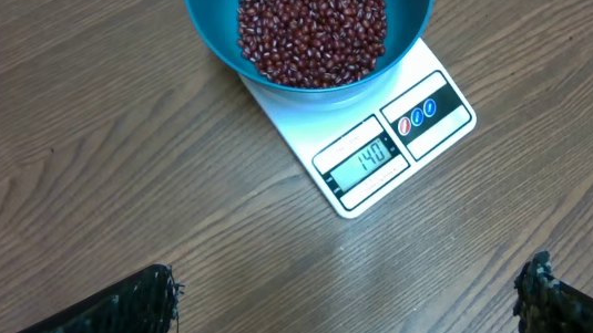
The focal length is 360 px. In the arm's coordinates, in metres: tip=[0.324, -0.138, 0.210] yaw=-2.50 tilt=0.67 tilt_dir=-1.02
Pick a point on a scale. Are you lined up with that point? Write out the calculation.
Scale: at (439, 85)
Going straight down, the gripper lands at: (329, 251)
Error right in the image ≈ 0.094 m
Error up in the image ≈ 0.144 m
Image right, in the arm's axes = (cos(yaw), sin(yaw)) = (cos(-2.50), sin(-2.50)) = (-0.801, -0.598)
Image up, in the arm's axes = (-sin(yaw), cos(yaw)) = (0.598, -0.801)
Move = error right · image right + error up · image up = 0.094 · (-0.801, -0.598) + 0.144 · (0.598, -0.801) = (0.011, -0.172) m
Target = tip + move = (0.324, -0.138) + (0.011, -0.172) = (0.335, -0.310) m
Distance to move = √(0.011² + (-0.172)²) = 0.172 m
Lined up (within 0.02 m)? 0.172 ≥ 0.02, so no
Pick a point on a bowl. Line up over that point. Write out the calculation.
Bowl: at (211, 25)
Going straight down, the gripper lands at: (329, 251)
Error right in the image ≈ -0.086 m
Error up in the image ≈ 0.153 m
Image right, in the arm's axes = (cos(yaw), sin(yaw)) = (cos(-2.50), sin(-2.50)) = (-0.801, -0.598)
Image up, in the arm's axes = (-sin(yaw), cos(yaw)) = (0.598, -0.801)
Move = error right · image right + error up · image up = -0.086 · (-0.801, -0.598) + 0.153 · (0.598, -0.801) = (0.160, -0.071) m
Target = tip + move = (0.324, -0.138) + (0.160, -0.071) = (0.484, -0.209) m
Distance to move = √(0.160² + (-0.071)²) = 0.175 m
Lined up before the move (within 0.02 m)? 0.175 ≥ 0.02, so no
